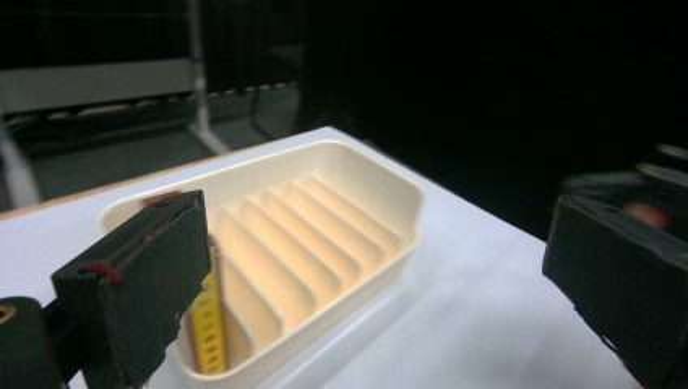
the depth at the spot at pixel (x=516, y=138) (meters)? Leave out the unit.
0.999
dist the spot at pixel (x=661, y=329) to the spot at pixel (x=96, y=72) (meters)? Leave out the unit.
1.877
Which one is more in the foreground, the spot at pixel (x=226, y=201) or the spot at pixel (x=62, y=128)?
spot at pixel (x=226, y=201)
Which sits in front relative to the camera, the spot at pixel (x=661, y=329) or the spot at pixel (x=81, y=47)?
spot at pixel (x=661, y=329)
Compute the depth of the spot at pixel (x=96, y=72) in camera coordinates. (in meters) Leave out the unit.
1.479
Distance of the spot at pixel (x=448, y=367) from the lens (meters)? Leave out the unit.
0.280
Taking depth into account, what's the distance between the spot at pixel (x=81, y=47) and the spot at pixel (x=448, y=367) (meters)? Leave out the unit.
1.803
